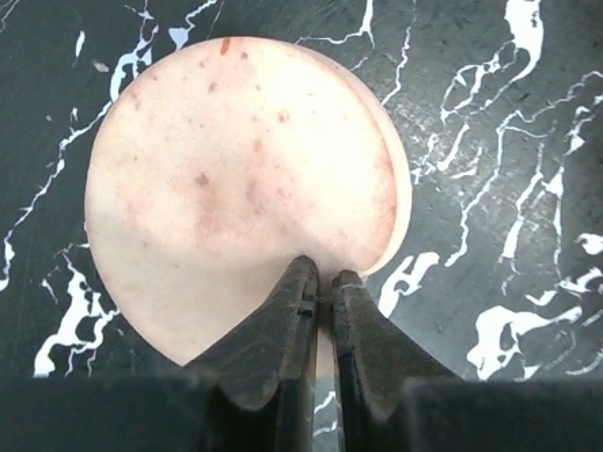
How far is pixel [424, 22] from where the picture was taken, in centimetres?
Pixel [424, 22] sits about 23.4 cm away.
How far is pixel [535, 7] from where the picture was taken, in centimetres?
Pixel [535, 7] sits about 23.3 cm away.
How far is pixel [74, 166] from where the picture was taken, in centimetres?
Pixel [74, 166] sits about 24.8 cm away.
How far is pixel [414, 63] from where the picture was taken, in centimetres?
Pixel [414, 63] sits about 23.8 cm away.
